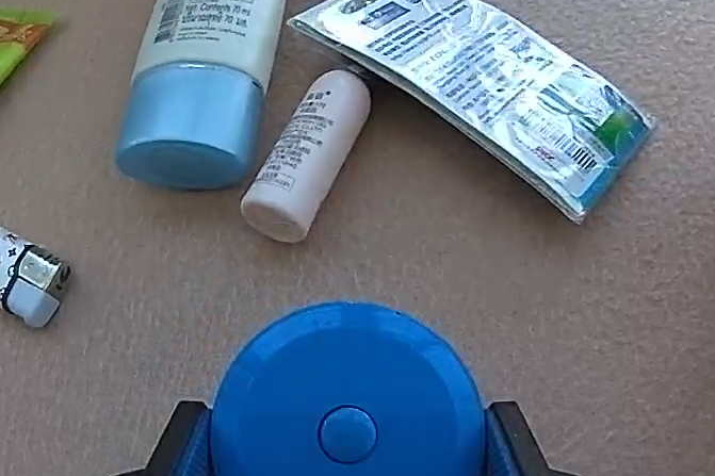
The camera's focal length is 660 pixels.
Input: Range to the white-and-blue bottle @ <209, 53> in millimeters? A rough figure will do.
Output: 192 mm.
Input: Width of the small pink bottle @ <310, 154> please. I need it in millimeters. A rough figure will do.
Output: 20 mm.
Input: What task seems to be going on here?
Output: A gripper seems to be positioned over some scattered small items, possibly to pick one up, though no object is being held in view.
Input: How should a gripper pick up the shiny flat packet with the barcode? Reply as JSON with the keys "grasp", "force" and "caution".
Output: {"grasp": "pinch it by an edge or across its narrow side", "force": "gentle", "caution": "the packet looks thin and flexible, so squeezing hard could crumple or burst it"}
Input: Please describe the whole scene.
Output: Several small items lie on a tan, fabric-like surface, including a pale tube with a light blue cap, a small pale pink bottle, and a shiny printed packet with a barcode. On the left are what looks like part of a lighter and the corner of an orange and green item. A round blue part with black pieces on either side, likely part of the gripper, fills the bottom of the view.
